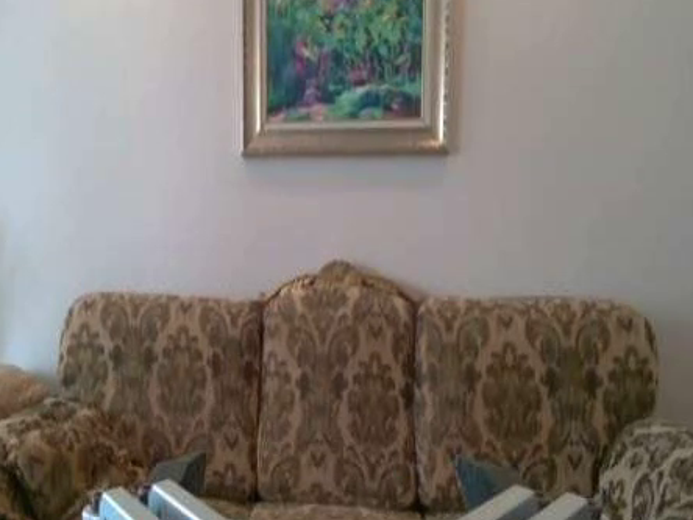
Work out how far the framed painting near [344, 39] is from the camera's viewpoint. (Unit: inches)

Maybe 79.8 in.

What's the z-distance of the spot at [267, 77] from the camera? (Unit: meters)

The spot at [267, 77] sits about 2.034 m away.

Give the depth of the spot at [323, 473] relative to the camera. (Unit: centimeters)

It's 166.6 cm away.

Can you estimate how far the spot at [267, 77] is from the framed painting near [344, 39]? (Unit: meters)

Roughly 0.319 m in a straight line.

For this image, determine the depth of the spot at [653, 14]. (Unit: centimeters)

201.7 cm, roughly.

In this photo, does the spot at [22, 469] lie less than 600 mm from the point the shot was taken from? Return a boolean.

False

